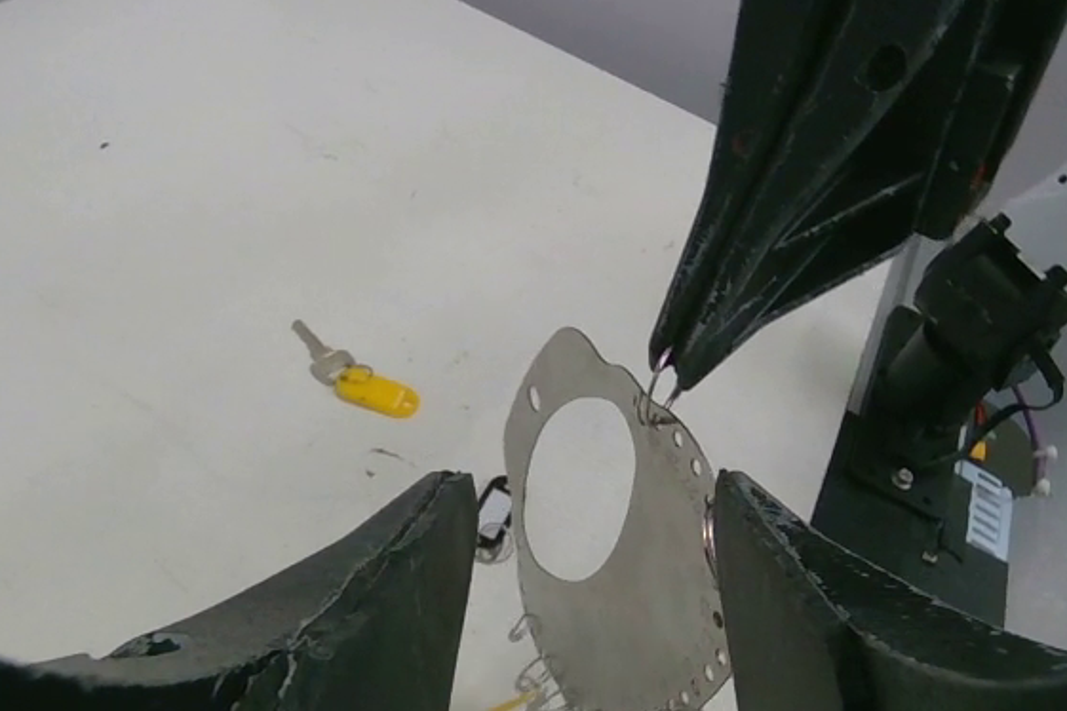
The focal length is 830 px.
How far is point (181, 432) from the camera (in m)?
0.431
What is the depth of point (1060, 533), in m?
0.568
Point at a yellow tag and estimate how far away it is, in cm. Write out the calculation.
Position in the image: (366, 388)
Opposite edges: (337, 377), (417, 407)
Size in pixels = √((417 − 337)² + (407 − 377)²) = 85 px
True size ≈ 4.9 cm
Depth = focal length × true size / size in pixels = 830 × 4.9 / 85 = 47.8 cm
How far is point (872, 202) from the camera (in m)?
0.201
